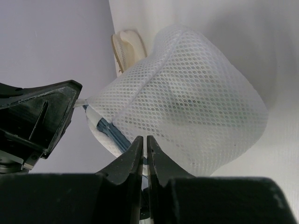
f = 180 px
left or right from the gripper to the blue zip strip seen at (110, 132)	left
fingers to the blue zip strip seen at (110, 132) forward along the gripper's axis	0.015m
